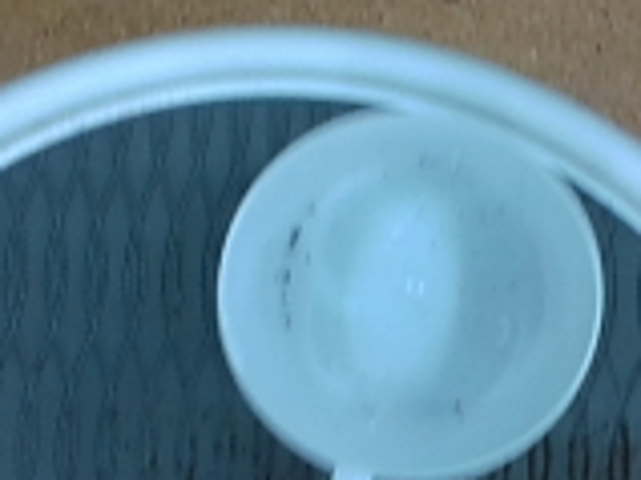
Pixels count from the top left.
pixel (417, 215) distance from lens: 299 mm
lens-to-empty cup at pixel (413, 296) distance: 300 mm
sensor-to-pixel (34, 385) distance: 317 mm
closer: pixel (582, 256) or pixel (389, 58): pixel (582, 256)
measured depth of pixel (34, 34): 507 mm
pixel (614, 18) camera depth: 491 mm
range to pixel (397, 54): 305 mm
